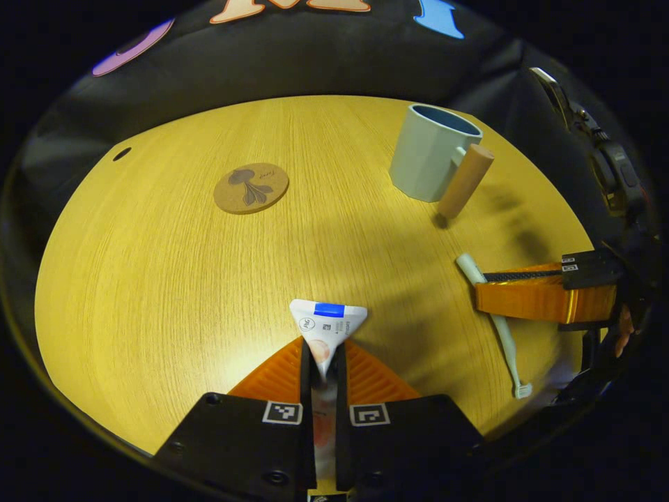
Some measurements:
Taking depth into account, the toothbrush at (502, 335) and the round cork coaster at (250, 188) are 0.290 m apart.
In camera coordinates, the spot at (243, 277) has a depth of 0.168 m.
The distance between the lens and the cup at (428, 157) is 0.171 m.
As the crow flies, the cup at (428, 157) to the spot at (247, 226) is 0.181 m.
